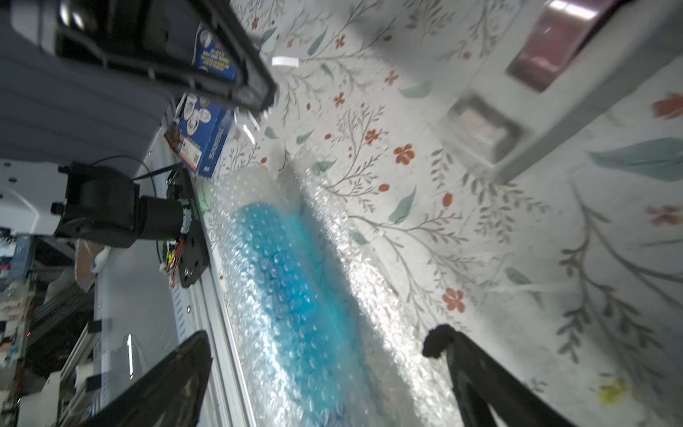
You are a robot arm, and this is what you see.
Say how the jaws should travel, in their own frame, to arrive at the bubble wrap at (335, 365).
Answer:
Right by 0.1 in; down by 3.1 in; forward by 1.7 in
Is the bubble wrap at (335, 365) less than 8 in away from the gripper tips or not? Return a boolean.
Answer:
True
